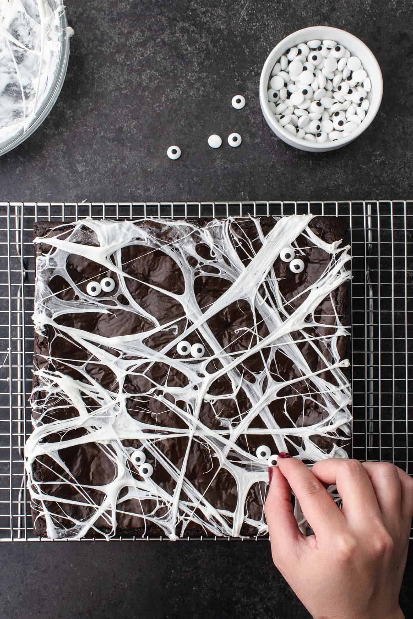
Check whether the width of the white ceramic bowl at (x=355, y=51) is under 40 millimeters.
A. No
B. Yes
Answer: A. No
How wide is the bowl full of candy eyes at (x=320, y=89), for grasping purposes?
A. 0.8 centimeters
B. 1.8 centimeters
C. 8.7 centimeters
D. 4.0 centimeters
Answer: C. 8.7 centimeters
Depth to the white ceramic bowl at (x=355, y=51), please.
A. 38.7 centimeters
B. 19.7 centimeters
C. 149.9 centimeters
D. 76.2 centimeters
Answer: A. 38.7 centimeters
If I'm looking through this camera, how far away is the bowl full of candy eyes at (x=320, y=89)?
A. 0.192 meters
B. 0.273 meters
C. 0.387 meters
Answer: C. 0.387 meters
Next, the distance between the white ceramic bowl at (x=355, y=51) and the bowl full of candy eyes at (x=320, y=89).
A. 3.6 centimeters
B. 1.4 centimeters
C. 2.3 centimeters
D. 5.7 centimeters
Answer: A. 3.6 centimeters
